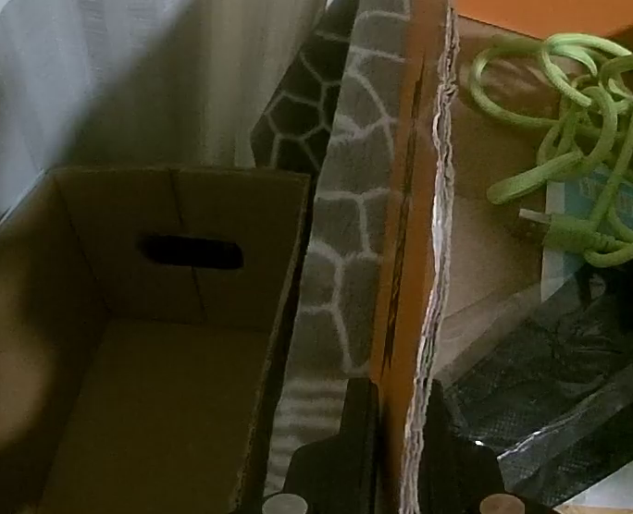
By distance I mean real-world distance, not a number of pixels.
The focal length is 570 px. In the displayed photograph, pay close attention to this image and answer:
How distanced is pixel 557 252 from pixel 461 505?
0.479ft

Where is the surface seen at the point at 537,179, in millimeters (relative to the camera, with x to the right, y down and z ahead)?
(79, -28, 192)

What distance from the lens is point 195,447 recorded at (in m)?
0.411

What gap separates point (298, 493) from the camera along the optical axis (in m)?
0.082

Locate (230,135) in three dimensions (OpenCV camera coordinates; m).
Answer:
(-0.069, -0.095, 0.437)

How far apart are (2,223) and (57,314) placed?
0.092 m

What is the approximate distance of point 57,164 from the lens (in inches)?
15.16

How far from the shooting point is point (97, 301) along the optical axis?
0.448 meters

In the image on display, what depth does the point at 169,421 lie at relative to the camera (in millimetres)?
422

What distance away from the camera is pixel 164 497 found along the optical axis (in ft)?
1.274

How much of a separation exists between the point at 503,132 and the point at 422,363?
0.153 meters

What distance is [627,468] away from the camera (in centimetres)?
16.0

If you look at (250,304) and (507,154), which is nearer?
(507,154)

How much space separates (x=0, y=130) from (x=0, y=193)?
0.047 m

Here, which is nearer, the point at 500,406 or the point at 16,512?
the point at 500,406

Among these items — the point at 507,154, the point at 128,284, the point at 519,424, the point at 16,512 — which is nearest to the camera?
the point at 519,424

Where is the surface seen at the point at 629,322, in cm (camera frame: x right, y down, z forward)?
(11.4, 2.4, 18.4)

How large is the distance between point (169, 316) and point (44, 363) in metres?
0.116

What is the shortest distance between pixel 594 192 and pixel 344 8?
0.181m

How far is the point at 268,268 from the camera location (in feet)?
1.308

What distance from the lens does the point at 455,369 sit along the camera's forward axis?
0.178 meters

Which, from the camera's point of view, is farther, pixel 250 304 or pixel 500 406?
pixel 250 304

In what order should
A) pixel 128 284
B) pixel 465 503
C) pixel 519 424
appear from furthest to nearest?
pixel 128 284 → pixel 519 424 → pixel 465 503
